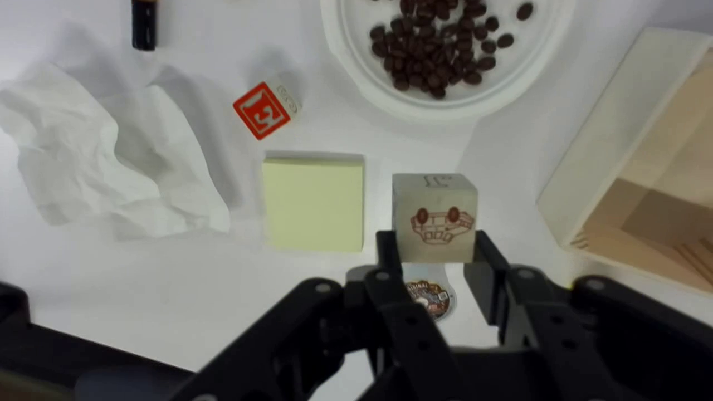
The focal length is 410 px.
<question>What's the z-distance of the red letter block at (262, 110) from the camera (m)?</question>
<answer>Approximately 0.266 m.</answer>
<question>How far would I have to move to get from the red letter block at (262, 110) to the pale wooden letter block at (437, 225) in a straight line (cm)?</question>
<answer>About 16.0 cm.</answer>
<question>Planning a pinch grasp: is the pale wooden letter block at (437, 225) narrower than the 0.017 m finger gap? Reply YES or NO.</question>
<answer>NO.</answer>
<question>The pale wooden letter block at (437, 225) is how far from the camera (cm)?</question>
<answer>Around 15.5 cm.</answer>
